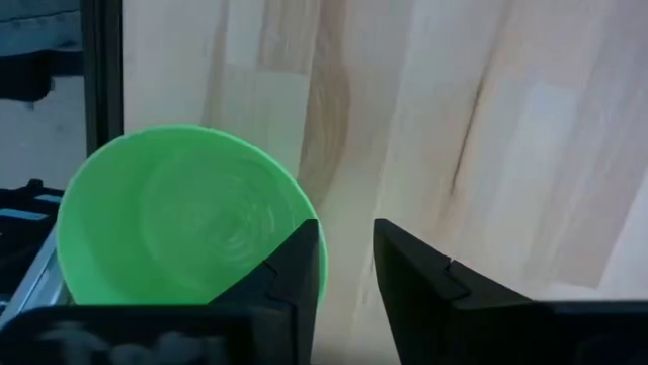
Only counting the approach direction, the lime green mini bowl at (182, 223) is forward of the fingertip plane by 7 cm.
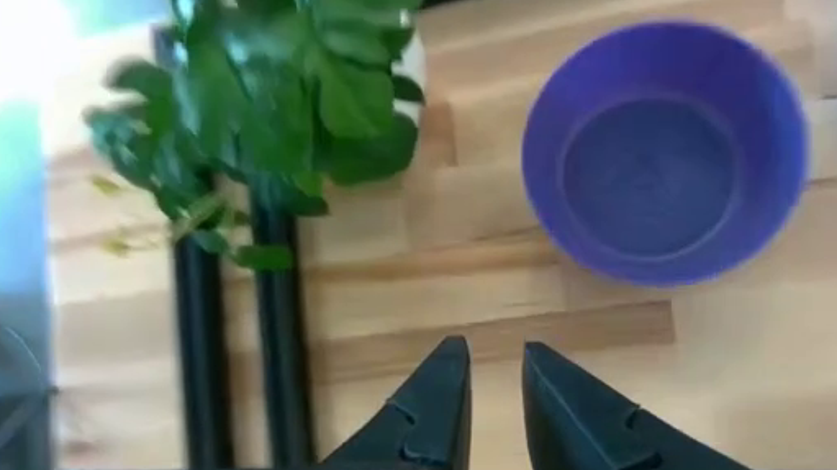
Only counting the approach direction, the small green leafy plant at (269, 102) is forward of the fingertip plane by 9 cm.
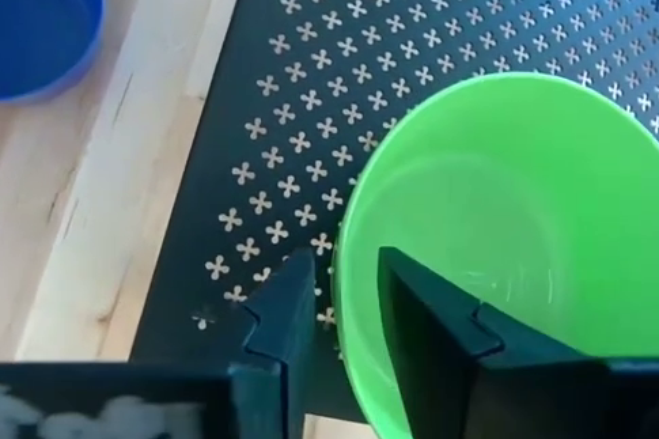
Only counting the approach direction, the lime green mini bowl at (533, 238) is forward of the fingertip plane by 5 cm.
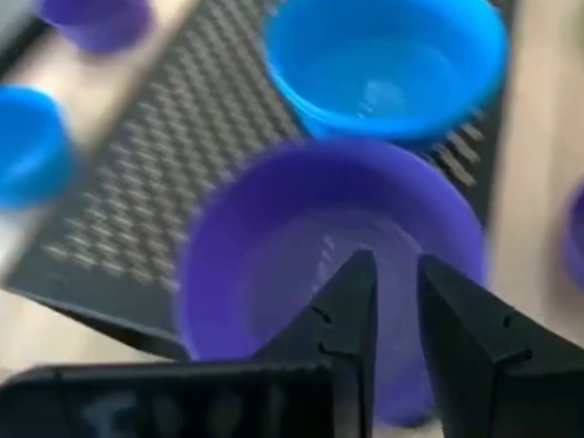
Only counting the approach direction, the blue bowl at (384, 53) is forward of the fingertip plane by 19 cm.
